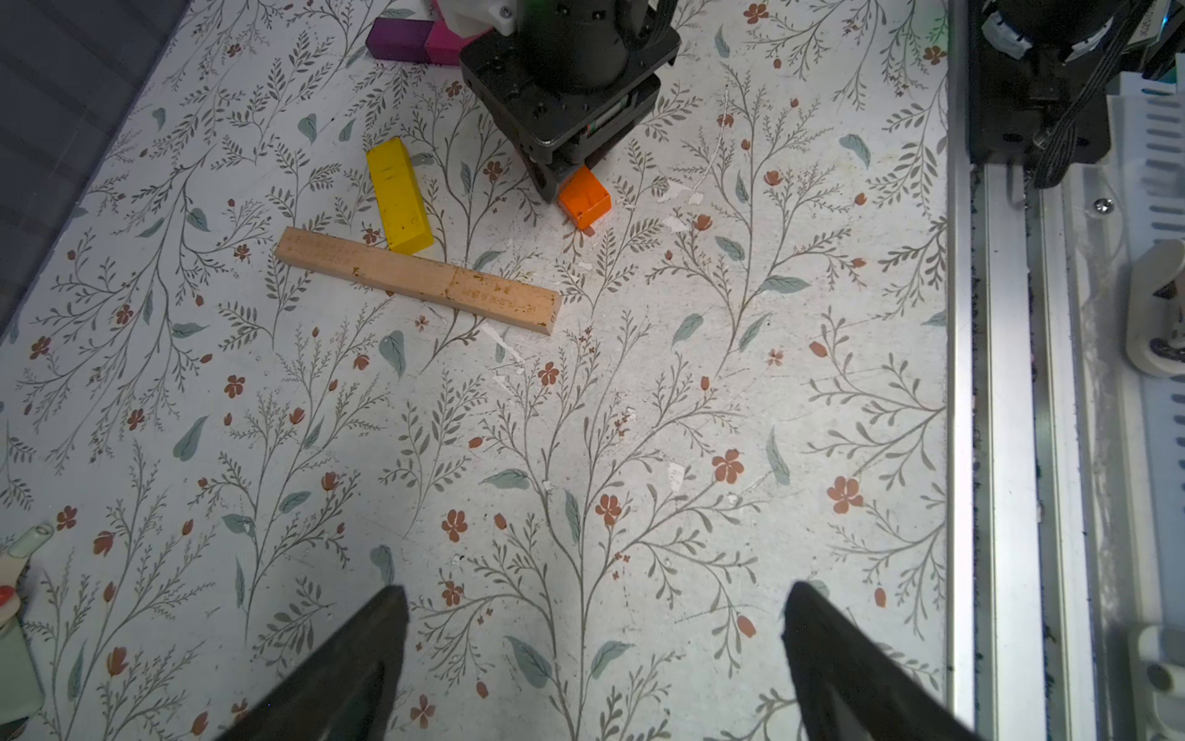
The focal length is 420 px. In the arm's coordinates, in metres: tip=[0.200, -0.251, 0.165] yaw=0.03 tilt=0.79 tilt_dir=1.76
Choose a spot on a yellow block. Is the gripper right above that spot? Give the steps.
Yellow block: pixel (399, 196)
Going straight down, the gripper lands at: (635, 547)
Gap right in the image ≈ -0.164 m
Gap up in the image ≈ 0.225 m
Image right, in the arm's axes = (cos(yaw), sin(yaw)) = (cos(0.03), sin(0.03)) = (1.000, 0.030)
Image up, in the arm's axes = (-sin(yaw), cos(yaw)) = (-0.030, 1.000)
Move = gap right × image right + gap up × image up = -0.164 × (1.000, 0.030) + 0.225 × (-0.030, 1.000) = (-0.171, 0.220) m
New position = tip + move = (0.200, -0.251) + (-0.171, 0.220) = (0.029, -0.031) m
Distance to move = √((-0.171)² + 0.220²) = 0.279 m
Lined up (within 0.02 m)? 0.279 ≥ 0.02, so no
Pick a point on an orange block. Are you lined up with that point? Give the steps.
Orange block: pixel (583, 198)
Going straight down, the gripper lands at: (635, 547)
Gap right in the image ≈ -0.027 m
Gap up in the image ≈ 0.207 m
Image right, in the arm's axes = (cos(yaw), sin(yaw)) = (cos(0.03), sin(0.03)) = (1.000, 0.030)
Image up, in the arm's axes = (-sin(yaw), cos(yaw)) = (-0.030, 1.000)
Move = gap right × image right + gap up × image up = -0.027 × (1.000, 0.030) + 0.207 × (-0.030, 1.000) = (-0.033, 0.206) m
New position = tip + move = (0.200, -0.251) + (-0.033, 0.206) = (0.167, -0.045) m
Distance to move = √((-0.033)² + 0.206²) = 0.209 m
Lined up (within 0.02 m)? 0.209 ≥ 0.02, so no
